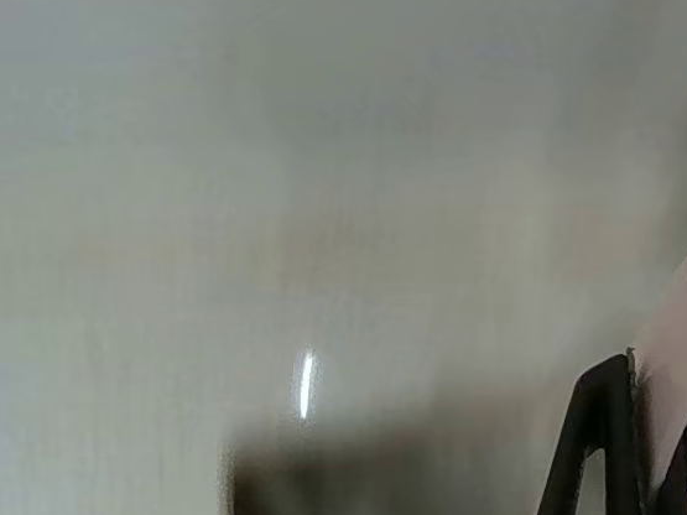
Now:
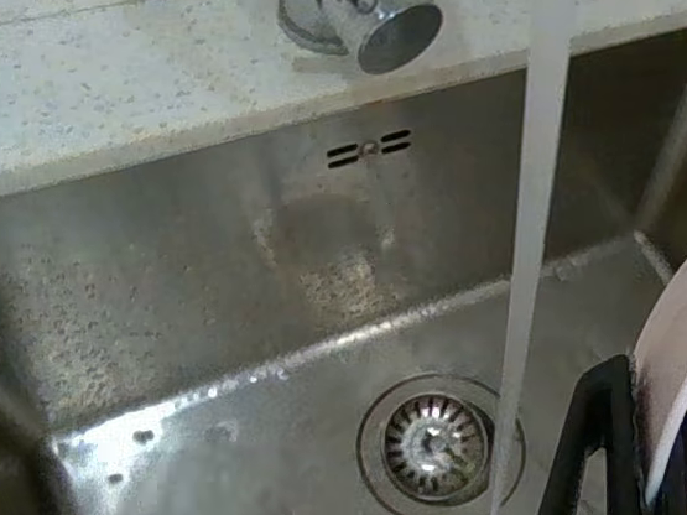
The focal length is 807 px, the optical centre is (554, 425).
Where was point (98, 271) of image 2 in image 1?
[474, 463]
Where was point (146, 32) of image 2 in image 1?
[575, 238]
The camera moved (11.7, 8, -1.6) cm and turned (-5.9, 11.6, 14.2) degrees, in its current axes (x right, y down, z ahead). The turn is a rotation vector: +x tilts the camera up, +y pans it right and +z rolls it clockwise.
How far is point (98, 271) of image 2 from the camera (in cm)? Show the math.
Same point in image 1: (474, 463)
Lens distortion: small
Without the rotation = (474, 463) rotated by (5.9, -11.6, -14.2) degrees = (307, 420)
Parallax in x = 307 - 98 = 209 px
Pixels from centre = 307 - 554 = -247 px
Depth = (focal length * move right - pixels from centre * move ahead) / parallax = (807 * 11.7 - (-247) * (-1.6)) / 209 = (9441.9 - 395.2) / 209 = 9046.7 / 209 = 43.3 cm
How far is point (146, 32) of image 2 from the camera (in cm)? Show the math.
Same point in image 1: (575, 238)
Lens distortion: small
Without the rotation = (575, 238) rotated by (5.9, -11.6, -14.2) degrees = (350, 165)
Parallax in x = 350 - 146 = 204 px
Pixels from centre = 350 - 554 = -204 px
Depth = (focal length * move right - pixels from centre * move ahead) / parallax = (807 * 11.7 - (-204) * (-1.6)) / 204 = (9441.9 - 326.4) / 204 = 9115.5 / 204 = 44.7 cm
